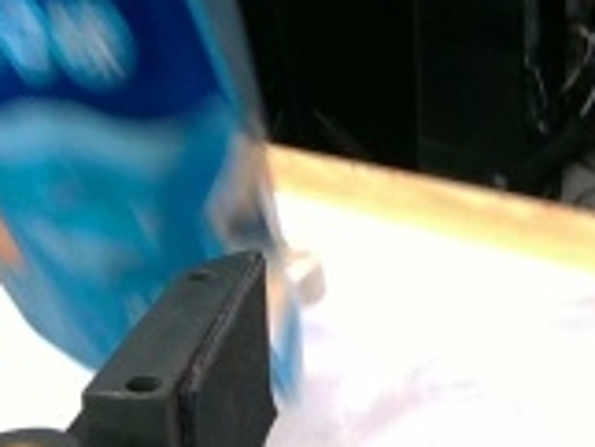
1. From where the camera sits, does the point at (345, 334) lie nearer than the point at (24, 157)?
No.
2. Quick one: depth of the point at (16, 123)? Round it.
19 cm.
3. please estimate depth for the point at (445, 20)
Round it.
160 cm.
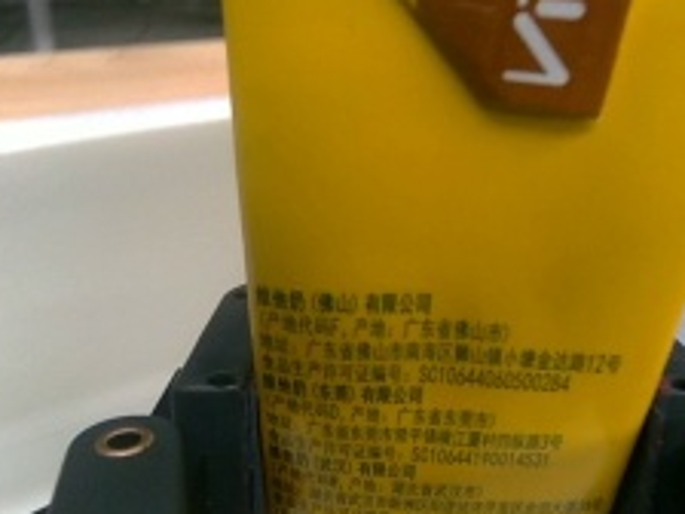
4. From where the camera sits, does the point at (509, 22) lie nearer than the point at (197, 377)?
Yes.
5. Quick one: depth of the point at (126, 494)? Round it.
6 cm.
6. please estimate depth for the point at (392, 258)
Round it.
6 cm.
